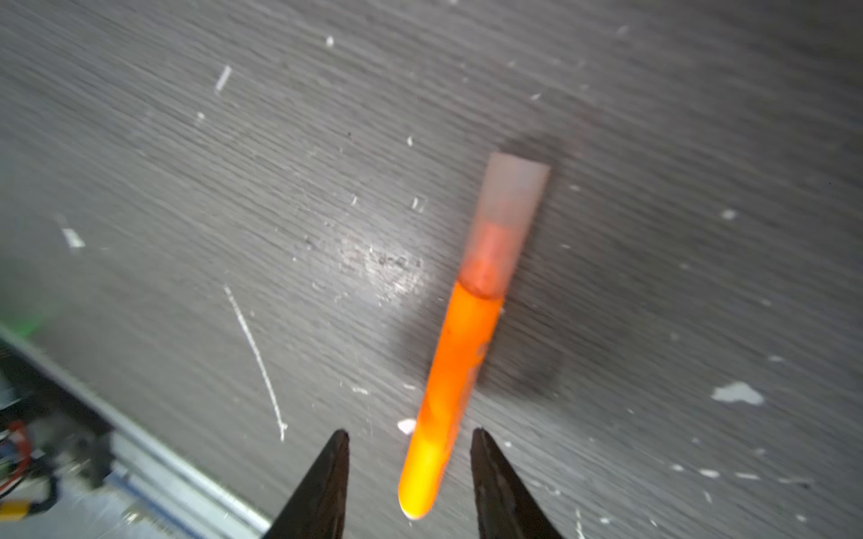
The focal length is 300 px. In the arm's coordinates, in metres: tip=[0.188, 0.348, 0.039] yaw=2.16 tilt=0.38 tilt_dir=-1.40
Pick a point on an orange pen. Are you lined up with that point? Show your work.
Orange pen: pixel (459, 354)
Spot straight below the gripper: (422, 416)
Error right in the picture ~ 0.012 m
Error up in the picture ~ 0.027 m
Picture right, in the arm's axes = (cos(yaw), sin(yaw)) = (cos(2.16), sin(2.16)) = (-0.556, 0.831)
Picture up, in the arm's axes = (-sin(yaw), cos(yaw)) = (-0.831, -0.556)
Move = error right * picture right + error up * picture up = 0.012 * (-0.556, 0.831) + 0.027 * (-0.831, -0.556) = (-0.029, -0.005) m
New position = tip + move = (0.188, 0.348) + (-0.029, -0.005) = (0.159, 0.343) m
Distance to move = sqrt((-0.029)**2 + (-0.005)**2) = 0.029 m
Lined up (within 0.02 m)? 0.029 >= 0.02, so no
